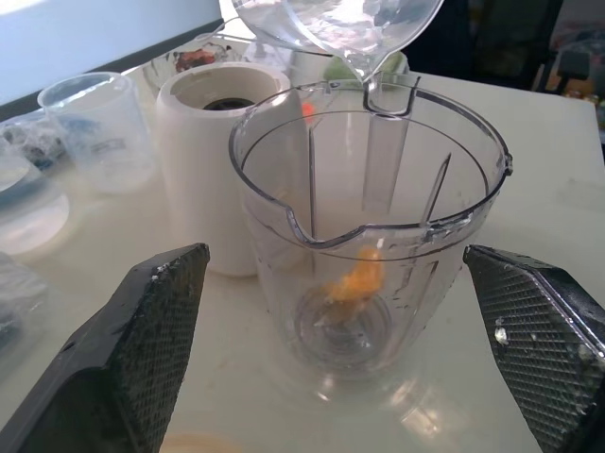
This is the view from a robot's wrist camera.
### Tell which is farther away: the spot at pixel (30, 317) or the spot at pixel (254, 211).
The spot at pixel (30, 317).

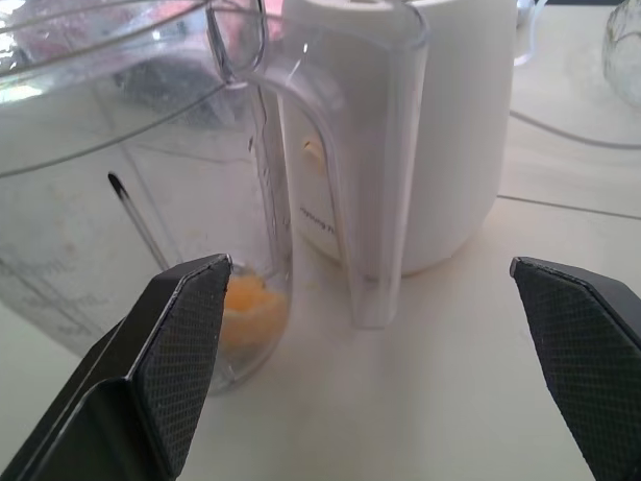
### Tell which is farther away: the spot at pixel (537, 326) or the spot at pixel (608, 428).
The spot at pixel (537, 326).

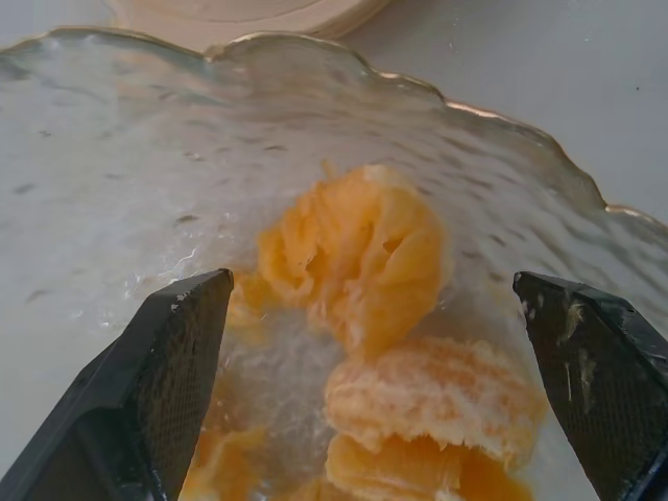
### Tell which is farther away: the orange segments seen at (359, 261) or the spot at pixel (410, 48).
The spot at pixel (410, 48).

